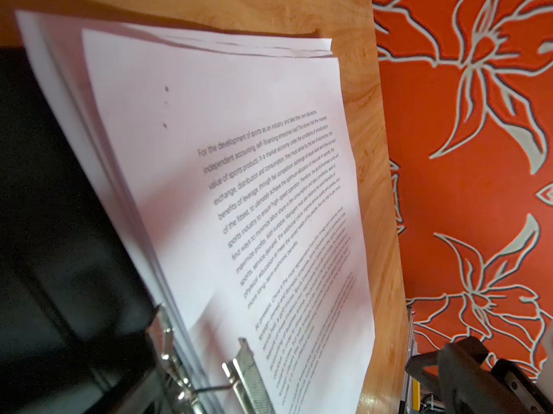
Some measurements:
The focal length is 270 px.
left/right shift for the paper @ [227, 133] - Left 3cm.
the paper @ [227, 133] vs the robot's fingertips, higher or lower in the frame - Higher.
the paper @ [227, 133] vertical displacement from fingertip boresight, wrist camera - Up 6cm.
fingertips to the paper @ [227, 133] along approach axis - 6cm.
